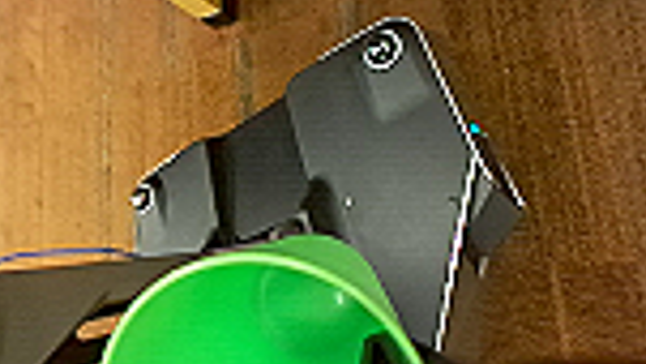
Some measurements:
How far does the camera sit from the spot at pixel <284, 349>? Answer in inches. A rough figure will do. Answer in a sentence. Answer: The camera sees the spot at pixel <284, 349> at a depth of 7 inches.
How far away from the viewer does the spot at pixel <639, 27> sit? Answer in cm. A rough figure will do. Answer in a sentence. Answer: The estimated depth of the spot at pixel <639, 27> from the camera is 62 centimeters.
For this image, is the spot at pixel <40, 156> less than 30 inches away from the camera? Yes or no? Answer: no
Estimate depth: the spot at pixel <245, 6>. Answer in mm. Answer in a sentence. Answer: In camera coordinates, the spot at pixel <245, 6> has a depth of 1040 millimeters.
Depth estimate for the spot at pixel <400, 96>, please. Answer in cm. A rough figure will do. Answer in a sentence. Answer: The depth of the spot at pixel <400, 96> is 50 centimeters.
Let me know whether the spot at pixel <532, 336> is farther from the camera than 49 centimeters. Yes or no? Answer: yes
